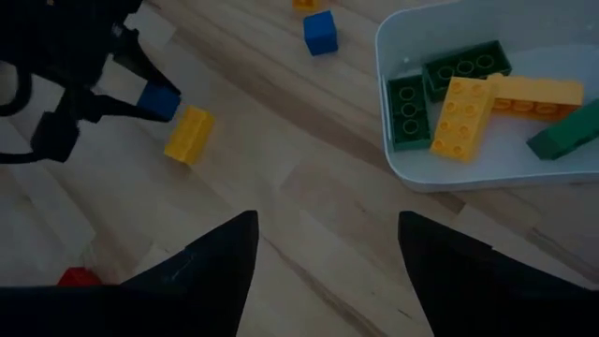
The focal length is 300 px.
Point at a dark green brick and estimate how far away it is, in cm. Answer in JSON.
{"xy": [410, 127], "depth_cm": 27.2}
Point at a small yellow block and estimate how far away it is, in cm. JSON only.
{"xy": [183, 149], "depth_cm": 34.3}
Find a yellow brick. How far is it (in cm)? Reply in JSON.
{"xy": [544, 99], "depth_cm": 23.0}
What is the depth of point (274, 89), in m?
0.348
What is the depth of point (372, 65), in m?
0.319
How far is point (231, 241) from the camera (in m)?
0.079
